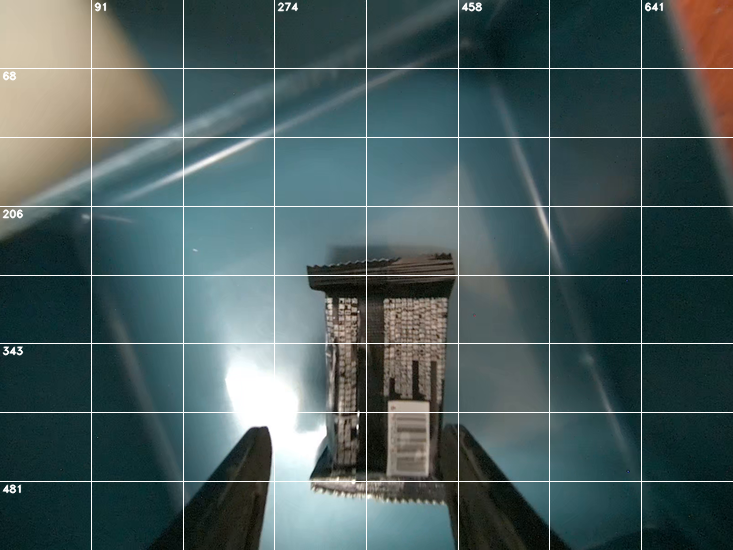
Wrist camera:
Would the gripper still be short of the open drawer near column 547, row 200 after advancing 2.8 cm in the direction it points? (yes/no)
yes

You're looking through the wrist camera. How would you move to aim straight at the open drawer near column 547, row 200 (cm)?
right 6.9 cm, then up 5.8 cm

